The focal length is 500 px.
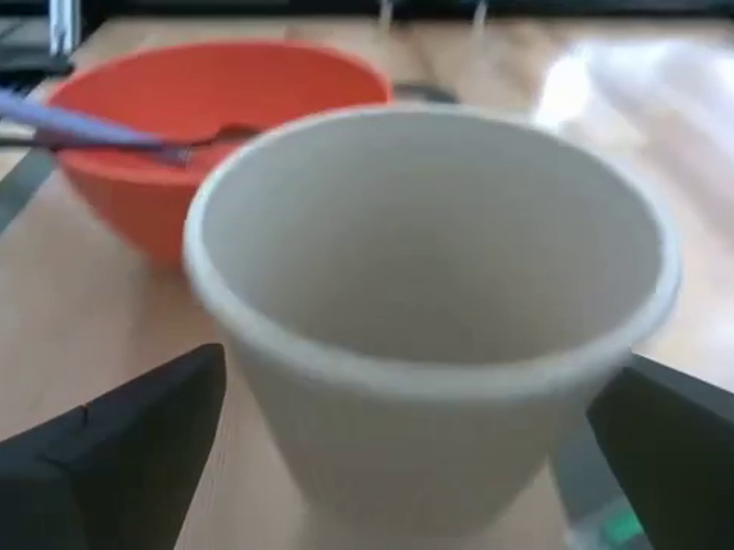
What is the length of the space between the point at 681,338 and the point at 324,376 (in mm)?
208

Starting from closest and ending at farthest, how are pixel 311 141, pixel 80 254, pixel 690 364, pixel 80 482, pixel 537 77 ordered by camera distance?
pixel 80 482
pixel 311 141
pixel 690 364
pixel 80 254
pixel 537 77

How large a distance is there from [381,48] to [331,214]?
437 millimetres

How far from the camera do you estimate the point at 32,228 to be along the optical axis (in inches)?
10.45

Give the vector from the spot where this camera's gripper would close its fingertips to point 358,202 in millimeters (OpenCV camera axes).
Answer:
(-11, -36, 9)

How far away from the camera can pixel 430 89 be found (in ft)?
1.38

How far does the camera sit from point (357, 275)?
0.424 ft

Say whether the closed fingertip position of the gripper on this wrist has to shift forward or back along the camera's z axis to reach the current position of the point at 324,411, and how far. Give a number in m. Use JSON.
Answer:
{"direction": "back", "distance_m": 0.039}

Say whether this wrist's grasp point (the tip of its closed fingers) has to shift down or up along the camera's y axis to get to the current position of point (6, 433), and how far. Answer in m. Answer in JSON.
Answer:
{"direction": "down", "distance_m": 0.037}

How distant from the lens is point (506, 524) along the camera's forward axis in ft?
0.51

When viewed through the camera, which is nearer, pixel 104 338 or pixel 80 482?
pixel 80 482

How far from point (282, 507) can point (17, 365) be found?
126mm

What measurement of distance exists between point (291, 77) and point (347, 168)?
18.5cm

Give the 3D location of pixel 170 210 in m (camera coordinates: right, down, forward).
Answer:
(-0.070, -0.023, 0.177)

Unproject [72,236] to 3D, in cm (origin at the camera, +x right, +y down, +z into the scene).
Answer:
(-15.7, -2.1, 26.2)

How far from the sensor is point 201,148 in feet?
0.74

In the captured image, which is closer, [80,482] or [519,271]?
[80,482]

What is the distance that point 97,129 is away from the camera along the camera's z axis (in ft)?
0.62

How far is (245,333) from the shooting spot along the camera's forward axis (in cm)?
6.8

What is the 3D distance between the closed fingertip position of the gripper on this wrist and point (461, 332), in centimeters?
3.0

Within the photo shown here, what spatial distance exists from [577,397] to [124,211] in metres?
0.17

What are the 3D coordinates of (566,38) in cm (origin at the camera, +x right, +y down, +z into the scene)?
(21.4, -25.4, 53.7)

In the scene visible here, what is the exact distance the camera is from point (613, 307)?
0.09m

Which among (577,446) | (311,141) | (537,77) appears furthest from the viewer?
(537,77)

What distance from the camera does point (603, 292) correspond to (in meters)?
0.09

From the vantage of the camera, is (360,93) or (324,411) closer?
(324,411)
